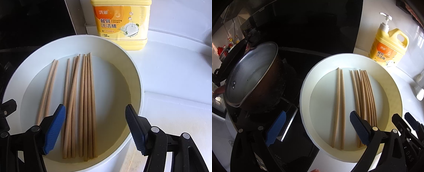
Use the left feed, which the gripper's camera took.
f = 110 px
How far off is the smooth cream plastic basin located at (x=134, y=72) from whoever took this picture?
around 19.1 centimetres
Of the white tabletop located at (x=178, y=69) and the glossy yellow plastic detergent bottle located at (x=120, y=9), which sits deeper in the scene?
the white tabletop
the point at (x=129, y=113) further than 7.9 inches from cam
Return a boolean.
false
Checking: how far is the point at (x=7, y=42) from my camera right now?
around 37.9 centimetres
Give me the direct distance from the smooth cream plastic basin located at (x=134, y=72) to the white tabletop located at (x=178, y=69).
around 17.2 centimetres
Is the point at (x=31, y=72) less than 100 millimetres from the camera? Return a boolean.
false
